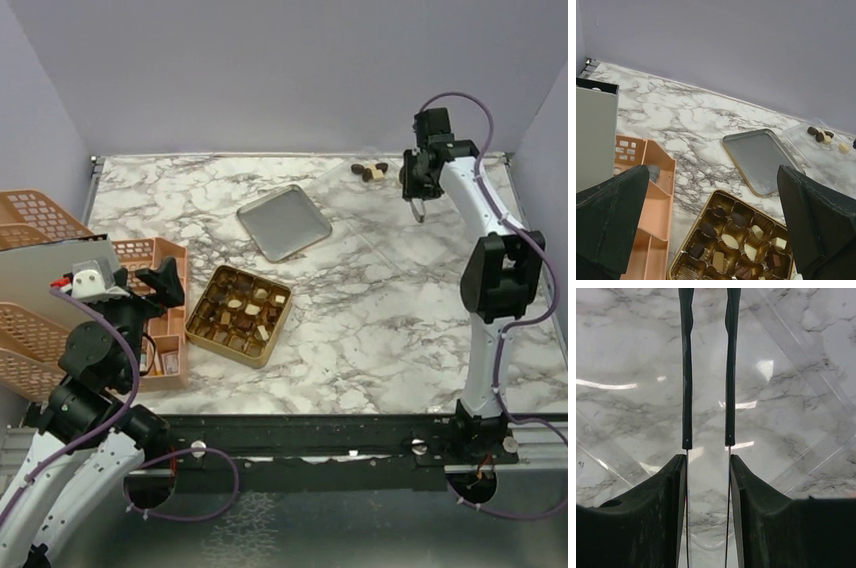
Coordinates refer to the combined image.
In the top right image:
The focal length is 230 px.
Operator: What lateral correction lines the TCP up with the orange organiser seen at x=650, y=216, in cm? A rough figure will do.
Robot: 12 cm left
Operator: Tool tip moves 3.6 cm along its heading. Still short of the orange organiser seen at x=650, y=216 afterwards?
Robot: yes
